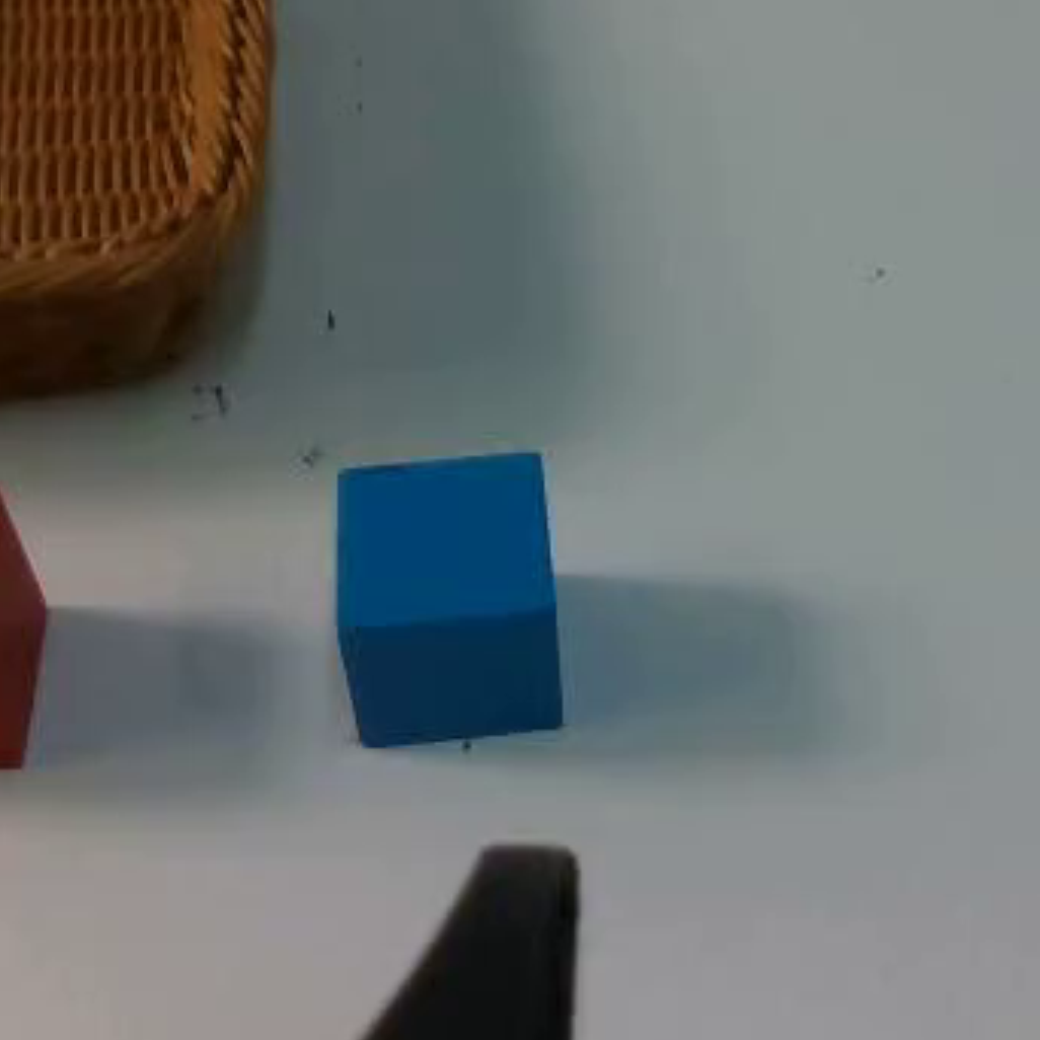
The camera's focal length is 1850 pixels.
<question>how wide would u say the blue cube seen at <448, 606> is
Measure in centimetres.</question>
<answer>4.8</answer>
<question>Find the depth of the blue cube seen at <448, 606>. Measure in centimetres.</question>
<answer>41.7</answer>
